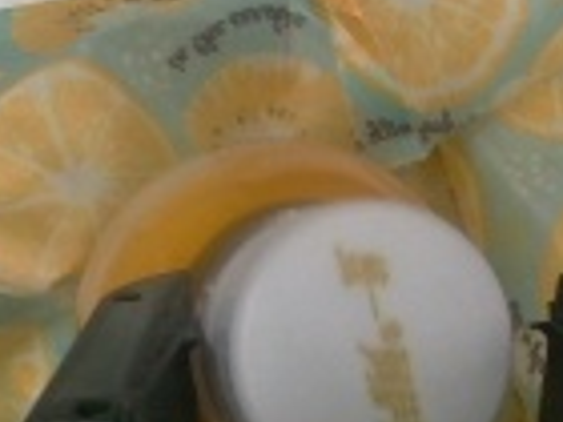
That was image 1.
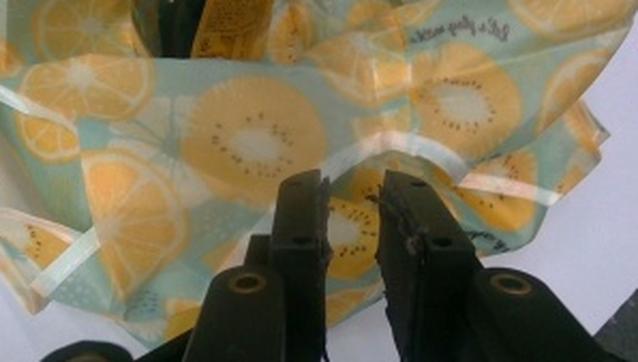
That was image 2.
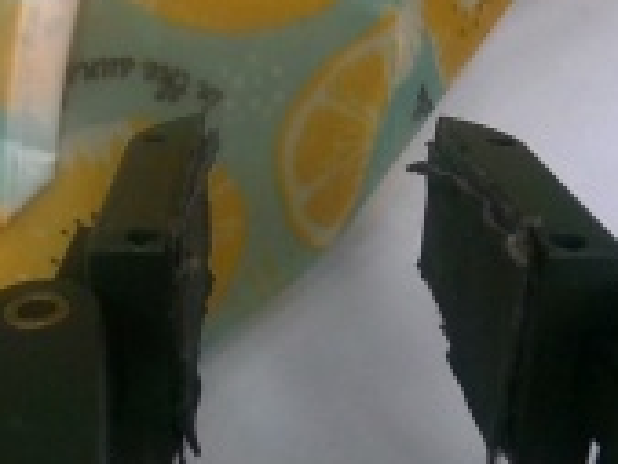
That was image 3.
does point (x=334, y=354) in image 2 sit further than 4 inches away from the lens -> Yes.
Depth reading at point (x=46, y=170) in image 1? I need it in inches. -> ~6.1 inches.
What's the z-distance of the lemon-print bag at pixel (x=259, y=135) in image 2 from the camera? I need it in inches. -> ~6.2 inches.
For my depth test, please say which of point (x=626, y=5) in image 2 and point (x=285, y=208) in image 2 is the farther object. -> Point (x=626, y=5) in image 2.
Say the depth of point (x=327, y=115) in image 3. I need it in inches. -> ~5.3 inches.
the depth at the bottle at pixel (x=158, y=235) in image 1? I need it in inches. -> ~5.3 inches.
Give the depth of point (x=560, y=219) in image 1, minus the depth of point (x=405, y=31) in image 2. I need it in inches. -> 1.2 inches.
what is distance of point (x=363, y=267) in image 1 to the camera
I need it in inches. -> ~3.8 inches.
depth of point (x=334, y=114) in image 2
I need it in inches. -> ~6.4 inches.
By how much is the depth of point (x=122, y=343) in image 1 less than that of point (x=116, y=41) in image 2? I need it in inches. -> 4.9 inches.
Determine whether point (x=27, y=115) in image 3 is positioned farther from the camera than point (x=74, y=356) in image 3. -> Yes.
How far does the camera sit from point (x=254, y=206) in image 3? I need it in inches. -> ~5.3 inches.
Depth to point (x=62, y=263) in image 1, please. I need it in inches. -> ~6.0 inches.
